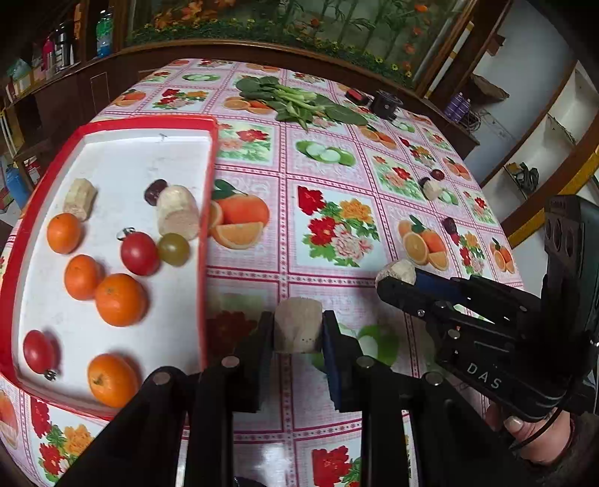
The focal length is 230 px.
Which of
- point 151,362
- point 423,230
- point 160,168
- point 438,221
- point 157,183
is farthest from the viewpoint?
point 438,221

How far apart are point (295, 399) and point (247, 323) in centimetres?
6.5

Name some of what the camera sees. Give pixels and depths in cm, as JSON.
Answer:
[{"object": "red tray", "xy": [204, 209], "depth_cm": 16.1}, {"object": "dark date", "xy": [154, 191], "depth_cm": 16.8}, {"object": "green tomato", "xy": [173, 249], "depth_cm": 14.8}, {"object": "pale sugarcane chunk", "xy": [298, 324], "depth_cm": 10.5}]

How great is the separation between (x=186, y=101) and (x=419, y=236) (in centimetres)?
40.8

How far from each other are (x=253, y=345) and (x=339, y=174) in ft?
0.790

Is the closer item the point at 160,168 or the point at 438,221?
the point at 160,168

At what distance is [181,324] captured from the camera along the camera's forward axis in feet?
0.462

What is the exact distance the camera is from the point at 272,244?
0.644 ft

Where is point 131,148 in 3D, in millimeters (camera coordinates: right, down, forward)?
(-197, -131, 199)

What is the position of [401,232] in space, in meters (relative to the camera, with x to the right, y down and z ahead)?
(0.127, -0.031, 0.256)

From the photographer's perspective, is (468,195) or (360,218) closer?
(360,218)

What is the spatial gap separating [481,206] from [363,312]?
427mm

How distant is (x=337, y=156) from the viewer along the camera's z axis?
291 mm

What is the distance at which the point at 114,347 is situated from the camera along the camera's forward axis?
0.114 metres

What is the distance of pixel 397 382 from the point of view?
0.211 feet

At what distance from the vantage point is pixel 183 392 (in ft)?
0.214

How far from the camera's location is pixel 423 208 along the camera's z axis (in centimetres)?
29.9

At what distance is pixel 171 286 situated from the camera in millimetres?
151
